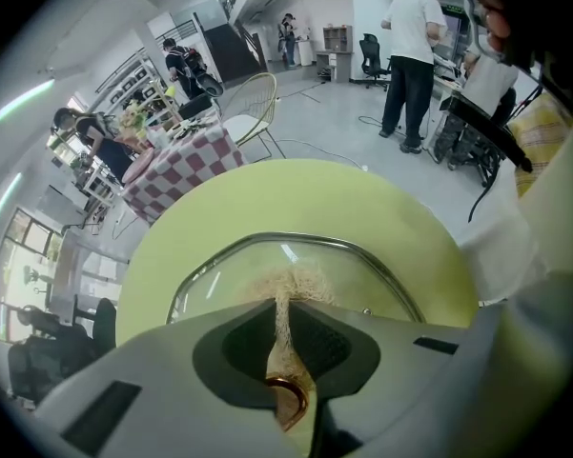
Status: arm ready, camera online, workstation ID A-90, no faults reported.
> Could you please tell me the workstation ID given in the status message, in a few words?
Workstation A-90
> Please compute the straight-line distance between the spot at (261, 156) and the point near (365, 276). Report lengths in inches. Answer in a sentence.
My estimate is 61.1 in.
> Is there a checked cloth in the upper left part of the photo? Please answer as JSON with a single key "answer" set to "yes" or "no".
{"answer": "yes"}
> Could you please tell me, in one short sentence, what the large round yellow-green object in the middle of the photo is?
It is a round table.
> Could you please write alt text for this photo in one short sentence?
A gripper holds a tan bristly object over a clear, metal-rimmed tray on a round table, with people in the room behind.
